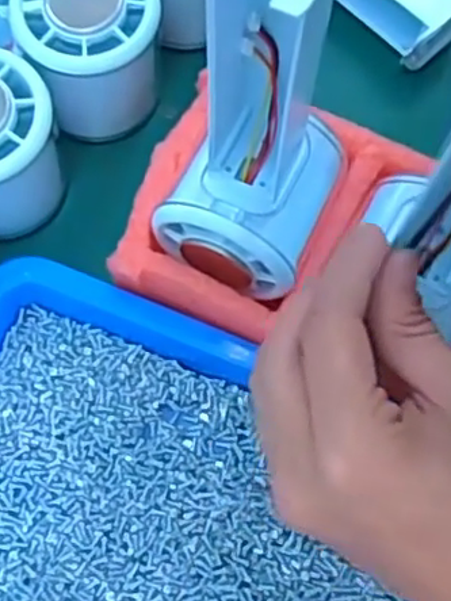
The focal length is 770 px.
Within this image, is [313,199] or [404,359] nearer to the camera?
[404,359]

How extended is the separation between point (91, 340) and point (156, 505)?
0.229ft

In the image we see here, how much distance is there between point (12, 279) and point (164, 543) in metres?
0.117

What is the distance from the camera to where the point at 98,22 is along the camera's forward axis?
0.975 feet

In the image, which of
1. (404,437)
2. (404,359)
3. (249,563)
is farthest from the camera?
(249,563)

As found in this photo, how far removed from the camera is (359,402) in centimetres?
19.8

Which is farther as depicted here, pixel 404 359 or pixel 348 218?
pixel 348 218

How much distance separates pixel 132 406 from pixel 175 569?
64mm

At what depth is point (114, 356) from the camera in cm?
30.4

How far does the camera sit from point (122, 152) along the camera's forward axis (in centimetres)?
35.1

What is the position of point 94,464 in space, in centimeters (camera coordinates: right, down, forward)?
(-5.1, 6.4, 29.4)

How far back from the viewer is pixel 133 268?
284mm

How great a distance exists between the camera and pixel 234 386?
30.2 centimetres

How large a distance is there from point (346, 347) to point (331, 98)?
0.197 m

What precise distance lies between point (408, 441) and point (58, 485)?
149 millimetres

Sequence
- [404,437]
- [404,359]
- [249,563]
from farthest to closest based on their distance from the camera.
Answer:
[249,563] → [404,359] → [404,437]

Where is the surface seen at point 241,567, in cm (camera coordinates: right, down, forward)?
(0.6, 9.9, 28.0)

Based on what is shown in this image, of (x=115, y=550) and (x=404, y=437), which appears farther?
(x=115, y=550)

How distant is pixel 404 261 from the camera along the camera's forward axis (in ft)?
0.766

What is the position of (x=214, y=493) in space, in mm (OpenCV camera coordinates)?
(-4, 74, 290)

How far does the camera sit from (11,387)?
0.970 ft

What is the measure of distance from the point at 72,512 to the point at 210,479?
0.179 feet

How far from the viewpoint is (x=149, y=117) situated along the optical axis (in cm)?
34.7
